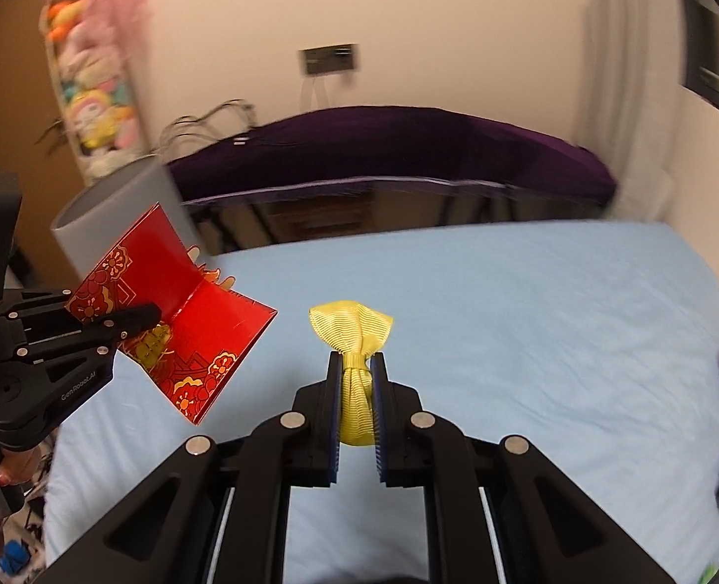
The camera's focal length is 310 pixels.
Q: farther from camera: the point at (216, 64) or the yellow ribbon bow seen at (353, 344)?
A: The point at (216, 64)
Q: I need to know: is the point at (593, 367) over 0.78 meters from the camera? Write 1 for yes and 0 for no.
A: 0
